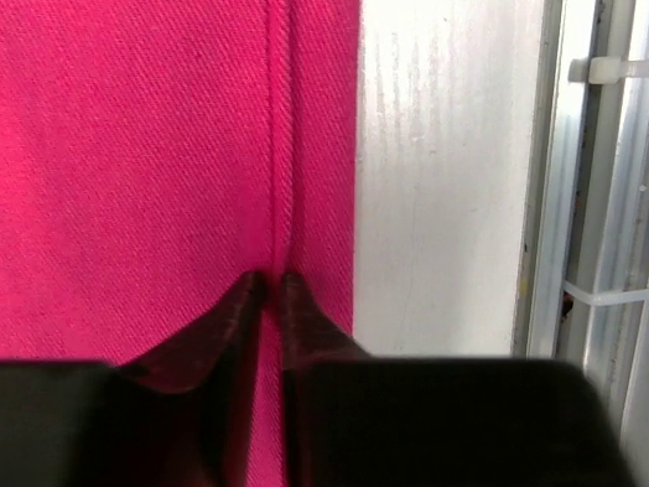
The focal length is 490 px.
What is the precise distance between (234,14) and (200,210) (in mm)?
55

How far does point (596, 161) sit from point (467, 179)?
4.1cm

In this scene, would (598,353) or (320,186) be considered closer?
(320,186)

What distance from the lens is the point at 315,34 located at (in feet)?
0.423

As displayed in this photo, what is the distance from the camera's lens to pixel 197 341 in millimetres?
97

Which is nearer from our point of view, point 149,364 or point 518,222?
point 149,364

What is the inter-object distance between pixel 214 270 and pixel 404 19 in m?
0.091

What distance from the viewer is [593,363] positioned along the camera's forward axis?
0.588 feet

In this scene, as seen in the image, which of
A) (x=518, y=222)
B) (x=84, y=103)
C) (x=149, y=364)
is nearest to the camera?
(x=149, y=364)

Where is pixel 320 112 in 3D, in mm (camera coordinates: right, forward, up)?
(-1, 136, 37)

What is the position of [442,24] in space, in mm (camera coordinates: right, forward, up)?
(33, 136, 61)

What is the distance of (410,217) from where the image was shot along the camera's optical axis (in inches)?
6.04

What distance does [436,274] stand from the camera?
161 millimetres

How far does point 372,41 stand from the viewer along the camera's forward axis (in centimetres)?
13.5

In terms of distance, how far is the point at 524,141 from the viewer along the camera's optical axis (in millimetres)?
149

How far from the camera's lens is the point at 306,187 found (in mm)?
141

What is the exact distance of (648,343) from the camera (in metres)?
0.179

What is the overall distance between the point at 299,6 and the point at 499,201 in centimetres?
8.4

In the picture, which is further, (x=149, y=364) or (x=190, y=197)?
(x=190, y=197)

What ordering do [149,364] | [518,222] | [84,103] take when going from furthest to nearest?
[518,222] > [84,103] > [149,364]

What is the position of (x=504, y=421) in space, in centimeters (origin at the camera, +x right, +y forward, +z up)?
(1.2, 3.3, -1.2)

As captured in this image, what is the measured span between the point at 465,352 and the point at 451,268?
3.2 cm
